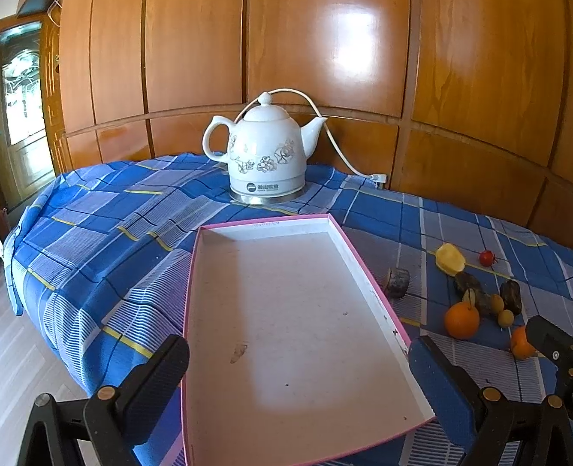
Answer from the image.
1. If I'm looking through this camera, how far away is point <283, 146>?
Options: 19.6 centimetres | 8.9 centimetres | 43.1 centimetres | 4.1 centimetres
43.1 centimetres
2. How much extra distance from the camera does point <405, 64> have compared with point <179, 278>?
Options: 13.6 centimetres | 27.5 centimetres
13.6 centimetres
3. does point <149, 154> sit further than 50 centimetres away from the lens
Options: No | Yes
Yes
